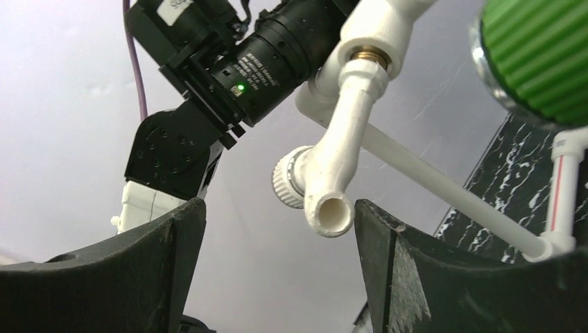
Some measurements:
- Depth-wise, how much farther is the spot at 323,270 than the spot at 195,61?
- ~17.4 inches.
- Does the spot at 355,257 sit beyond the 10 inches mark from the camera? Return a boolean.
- True
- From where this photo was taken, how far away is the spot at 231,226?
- ~24.4 inches.
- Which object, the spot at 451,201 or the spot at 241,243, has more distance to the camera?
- The spot at 241,243.
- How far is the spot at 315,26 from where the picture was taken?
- ~9.1 inches.
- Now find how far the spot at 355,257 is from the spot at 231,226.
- ~11.0 inches.
